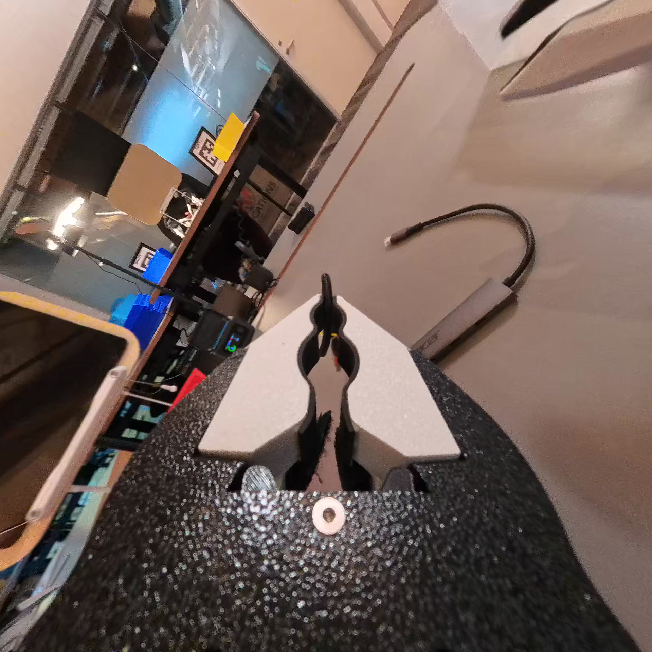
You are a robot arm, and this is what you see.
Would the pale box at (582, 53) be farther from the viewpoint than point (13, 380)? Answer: No
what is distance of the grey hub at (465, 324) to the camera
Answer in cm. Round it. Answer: 18 centimetres
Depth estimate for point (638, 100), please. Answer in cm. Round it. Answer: 17 centimetres
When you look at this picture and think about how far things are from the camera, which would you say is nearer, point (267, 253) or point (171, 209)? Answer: Point (171, 209)
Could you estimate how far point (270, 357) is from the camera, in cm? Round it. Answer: 9 centimetres
